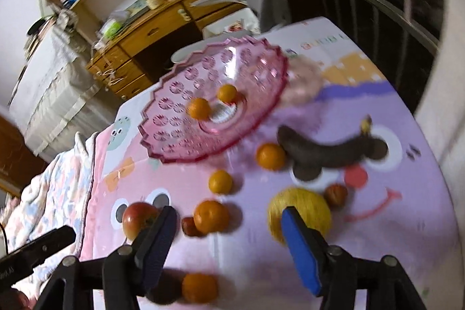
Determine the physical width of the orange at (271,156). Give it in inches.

approximately 1.6 inches

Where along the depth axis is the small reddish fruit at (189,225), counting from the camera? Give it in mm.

approximately 265 millimetres

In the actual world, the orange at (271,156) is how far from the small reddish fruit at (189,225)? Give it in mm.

approximately 144 millimetres

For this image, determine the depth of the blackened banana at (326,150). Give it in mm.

approximately 231 millimetres

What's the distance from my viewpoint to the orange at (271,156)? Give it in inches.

approximately 10.0 inches

